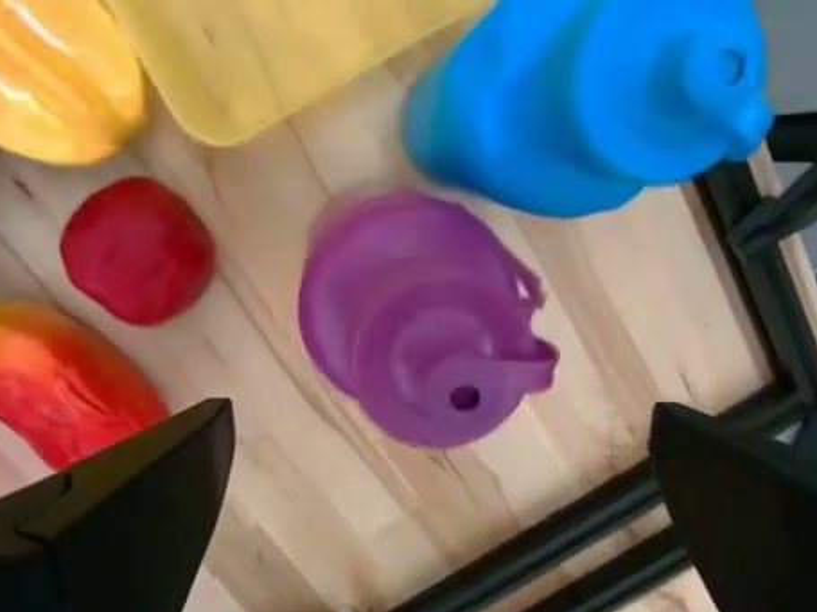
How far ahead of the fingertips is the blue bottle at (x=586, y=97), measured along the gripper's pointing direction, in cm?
4.3 centimeters
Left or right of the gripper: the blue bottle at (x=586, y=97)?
right
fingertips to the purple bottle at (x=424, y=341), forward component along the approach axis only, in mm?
62 millimeters
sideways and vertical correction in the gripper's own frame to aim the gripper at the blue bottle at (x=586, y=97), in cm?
right 3.3 centimeters / up 5.8 centimeters
